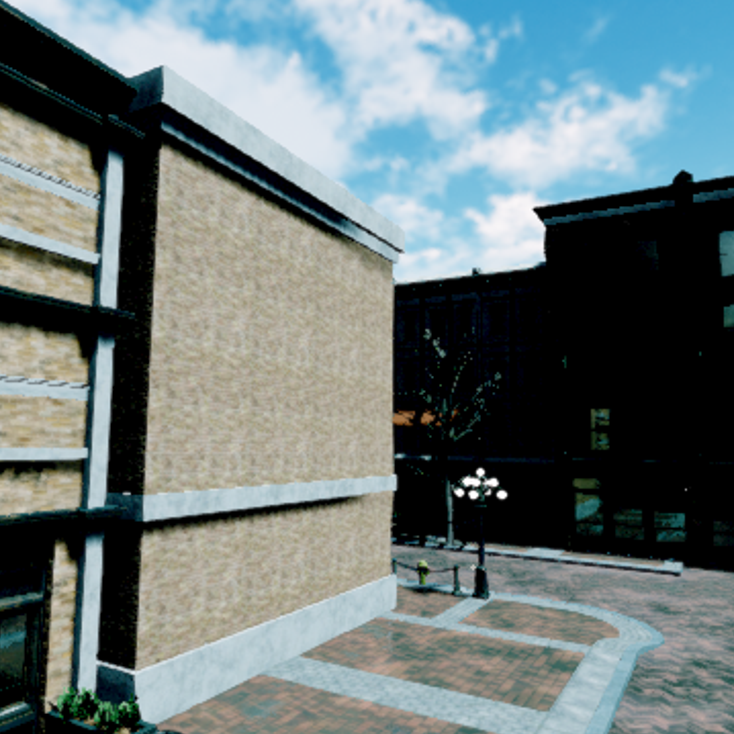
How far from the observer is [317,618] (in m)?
14.2

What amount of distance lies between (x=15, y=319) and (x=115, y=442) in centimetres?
299

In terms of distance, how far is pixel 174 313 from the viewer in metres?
10.8

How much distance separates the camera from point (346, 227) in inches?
636

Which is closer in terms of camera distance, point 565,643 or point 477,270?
point 565,643

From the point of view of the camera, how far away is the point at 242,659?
11831 millimetres

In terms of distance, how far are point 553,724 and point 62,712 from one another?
741cm

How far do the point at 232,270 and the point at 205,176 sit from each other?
5.78 feet

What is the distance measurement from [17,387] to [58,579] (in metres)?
2.67

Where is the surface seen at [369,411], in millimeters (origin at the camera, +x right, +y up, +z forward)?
(-18, -1167, 17050)

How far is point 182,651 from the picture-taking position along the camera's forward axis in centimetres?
1062

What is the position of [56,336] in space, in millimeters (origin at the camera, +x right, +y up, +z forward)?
(-4284, 421, 8627)

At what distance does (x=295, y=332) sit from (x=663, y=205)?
20578 millimetres

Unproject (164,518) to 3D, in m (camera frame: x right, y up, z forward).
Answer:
(-3.27, -2.42, 10.23)

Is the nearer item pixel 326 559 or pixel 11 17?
pixel 11 17

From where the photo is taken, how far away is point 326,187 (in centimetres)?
1502

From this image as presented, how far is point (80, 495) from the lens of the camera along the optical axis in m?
8.88

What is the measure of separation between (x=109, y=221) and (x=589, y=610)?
16.2 metres

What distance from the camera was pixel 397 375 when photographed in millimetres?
37701

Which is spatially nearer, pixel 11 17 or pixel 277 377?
pixel 11 17

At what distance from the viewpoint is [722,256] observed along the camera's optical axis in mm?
27503

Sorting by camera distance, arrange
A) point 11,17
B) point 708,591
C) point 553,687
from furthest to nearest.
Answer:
point 708,591, point 553,687, point 11,17

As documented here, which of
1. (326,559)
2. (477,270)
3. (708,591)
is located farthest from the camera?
(477,270)
